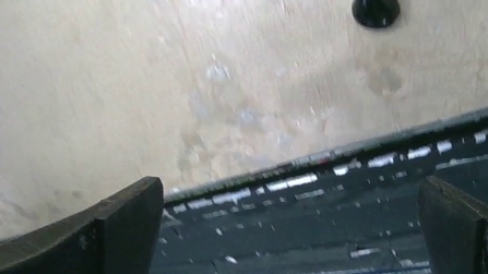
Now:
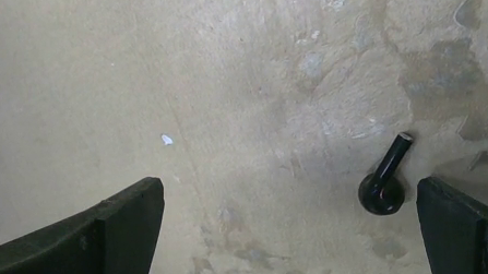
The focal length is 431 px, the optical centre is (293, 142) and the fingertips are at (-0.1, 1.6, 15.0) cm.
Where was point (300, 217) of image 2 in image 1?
[291, 60]
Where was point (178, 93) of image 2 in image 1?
out of view
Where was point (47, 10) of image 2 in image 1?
out of view
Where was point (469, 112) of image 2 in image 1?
out of view
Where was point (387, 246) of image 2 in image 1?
[382, 78]
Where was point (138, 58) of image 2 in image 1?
out of view
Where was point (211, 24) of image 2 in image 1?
out of view
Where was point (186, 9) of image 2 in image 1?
out of view
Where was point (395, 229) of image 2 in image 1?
[391, 56]
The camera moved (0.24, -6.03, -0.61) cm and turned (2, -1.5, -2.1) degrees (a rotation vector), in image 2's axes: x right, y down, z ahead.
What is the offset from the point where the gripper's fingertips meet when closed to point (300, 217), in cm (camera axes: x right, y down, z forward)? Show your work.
Same point in image 1: (291, 60)
Lens distortion: small
Without the rotation = (291, 60) rotated by (-2, 1.5, 2.1) degrees = (305, 76)
Shift in y = 76 − 217 = -141 px
Pixels from centre = 76 − 142 = -66 px
Depth = (focal length × move down − pixels from centre × move ahead) / shift = (431 × (-6.03) − (-66) × (-0.61)) / (-141) = (-2598.93 − 40.26) / (-141) = -2639.19 / (-141) = 18.7 cm
Right of the camera = (x − centre x) × depth / focal length = (300 − 293) × 18.7 / 431 = 0.3 cm
Down from the camera = (y − centre y) × depth / focal length = (217 − 142) × 18.7 / 431 = 3.3 cm
Offset = (right, down, depth) − fingertips = (0.3, 3.3, 18.7) − (-0.1, 1.6, 15.0) = (0.4, 1.7, 3.7) cm
Would closing now pinch that exact spot? no
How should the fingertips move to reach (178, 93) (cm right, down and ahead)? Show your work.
Same point in image 1: out of view, so can't triangulate
Depth by eye ≈ 18.1 cm
Right of the camera = (x − centre x) × depth / focal length = (178 − 293) × 18.1 / 431 = -4.8 cm
Down from the camera = (y − centre y) × depth / focal length = (93 − 142) × 18.1 / 431 = -2.1 cm
Offset = (right, down, depth) − fingertips = (-4.8, -2.1, 18.1) − (-0.1, 1.6, 15.0) = (-4.7, -3.7, 3.1) cm
Would closing now pinch that exact spot? no
